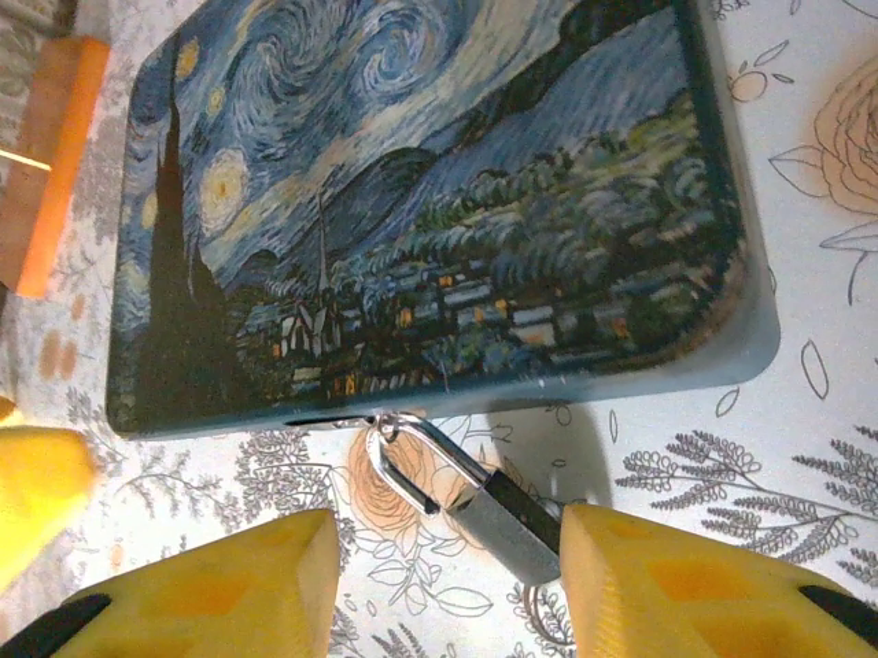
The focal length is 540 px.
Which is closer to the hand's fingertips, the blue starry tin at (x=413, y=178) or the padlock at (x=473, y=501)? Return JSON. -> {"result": "padlock"}
